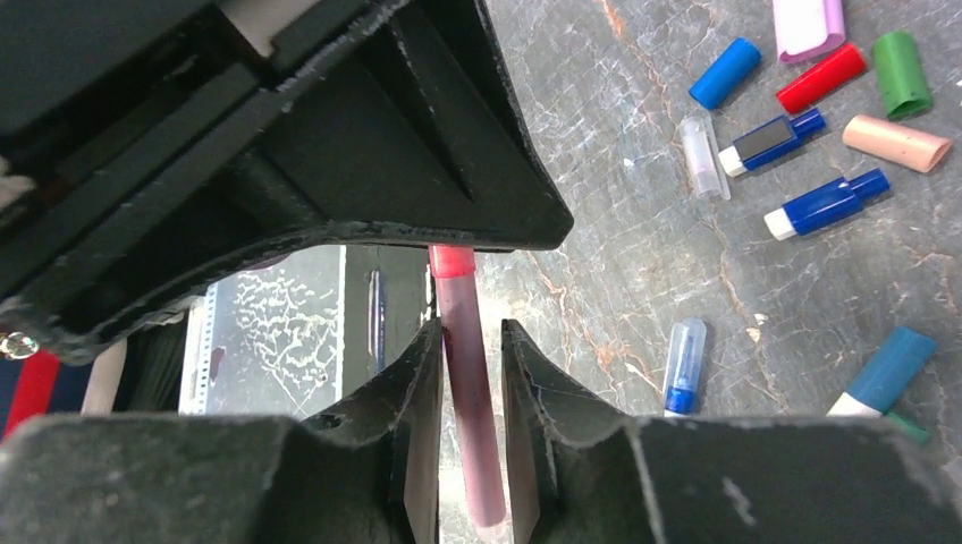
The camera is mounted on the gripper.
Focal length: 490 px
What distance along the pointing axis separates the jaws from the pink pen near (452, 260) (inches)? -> 0.2
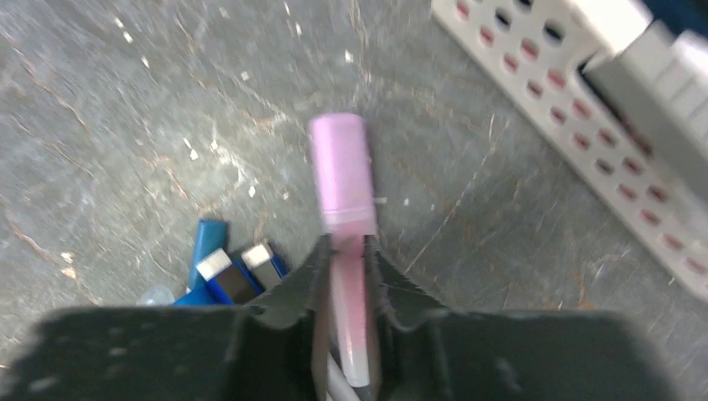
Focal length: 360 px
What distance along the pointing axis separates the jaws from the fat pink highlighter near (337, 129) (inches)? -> 1.7
